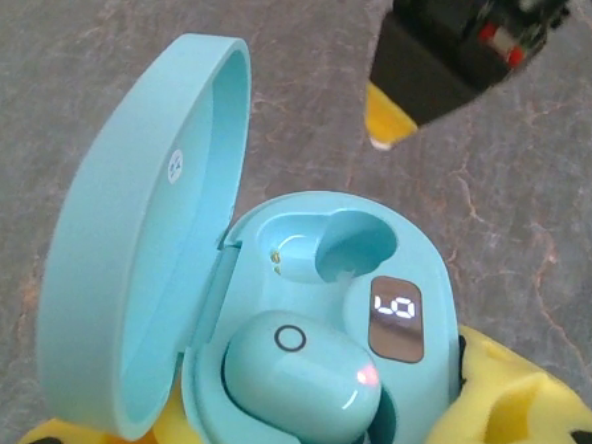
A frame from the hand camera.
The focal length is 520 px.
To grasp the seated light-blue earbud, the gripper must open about 1.4 centimeters.
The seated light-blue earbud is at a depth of 6.6 centimeters.
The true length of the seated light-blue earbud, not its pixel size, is 2.1 centimeters.
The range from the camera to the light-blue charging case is 7.7 centimeters.
